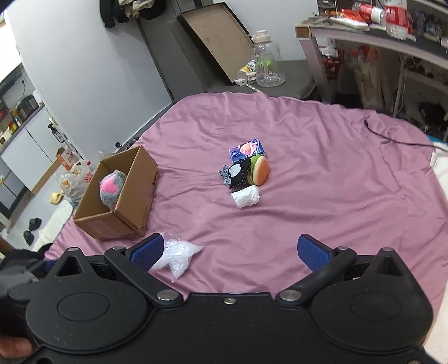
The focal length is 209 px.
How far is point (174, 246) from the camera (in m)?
0.336
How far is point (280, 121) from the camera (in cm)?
51.4
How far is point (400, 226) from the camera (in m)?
0.257
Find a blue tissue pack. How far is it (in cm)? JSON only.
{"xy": [246, 149], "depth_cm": 45.6}
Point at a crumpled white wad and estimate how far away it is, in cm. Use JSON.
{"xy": [246, 196], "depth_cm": 34.6}
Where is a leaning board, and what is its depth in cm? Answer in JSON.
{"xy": [215, 37], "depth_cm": 81.0}
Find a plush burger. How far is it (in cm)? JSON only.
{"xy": [259, 170], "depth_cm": 38.5}
